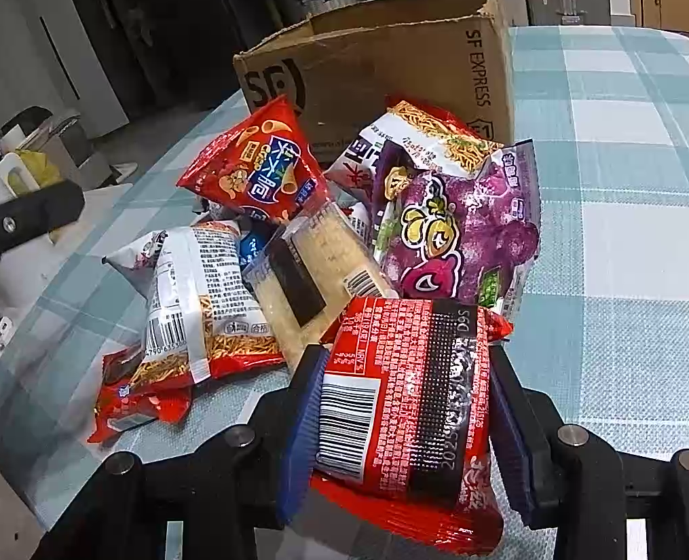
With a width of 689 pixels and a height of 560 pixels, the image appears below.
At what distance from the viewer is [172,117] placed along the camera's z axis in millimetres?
2703

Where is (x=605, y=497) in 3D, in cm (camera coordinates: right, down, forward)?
(4.2, 3.8, 5.3)

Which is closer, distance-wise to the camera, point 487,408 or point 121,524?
point 121,524

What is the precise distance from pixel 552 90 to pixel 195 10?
2422 millimetres

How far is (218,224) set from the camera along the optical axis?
222 millimetres

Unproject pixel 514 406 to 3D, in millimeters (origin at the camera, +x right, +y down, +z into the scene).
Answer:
(36, 28, 83)

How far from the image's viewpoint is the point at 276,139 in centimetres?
22.4

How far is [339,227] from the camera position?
0.613 feet

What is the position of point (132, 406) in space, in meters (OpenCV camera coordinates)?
(-0.110, 0.065, 0.187)

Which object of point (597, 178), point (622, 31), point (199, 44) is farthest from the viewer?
point (199, 44)

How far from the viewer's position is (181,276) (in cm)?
19.0

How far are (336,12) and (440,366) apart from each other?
405 millimetres

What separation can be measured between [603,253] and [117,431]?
0.925ft

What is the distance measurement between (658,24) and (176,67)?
3.024 m

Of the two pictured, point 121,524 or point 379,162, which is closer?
point 121,524

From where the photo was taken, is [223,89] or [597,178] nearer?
[597,178]

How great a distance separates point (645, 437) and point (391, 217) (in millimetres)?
150

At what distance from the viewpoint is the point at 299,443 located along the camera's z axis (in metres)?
0.081

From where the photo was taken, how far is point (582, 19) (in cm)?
132.6

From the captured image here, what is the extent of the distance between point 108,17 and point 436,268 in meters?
3.241

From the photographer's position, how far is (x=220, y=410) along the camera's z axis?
0.198 metres

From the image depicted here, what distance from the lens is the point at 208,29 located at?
204.6 cm

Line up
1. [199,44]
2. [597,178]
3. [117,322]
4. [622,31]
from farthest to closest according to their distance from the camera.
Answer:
[199,44]
[622,31]
[117,322]
[597,178]
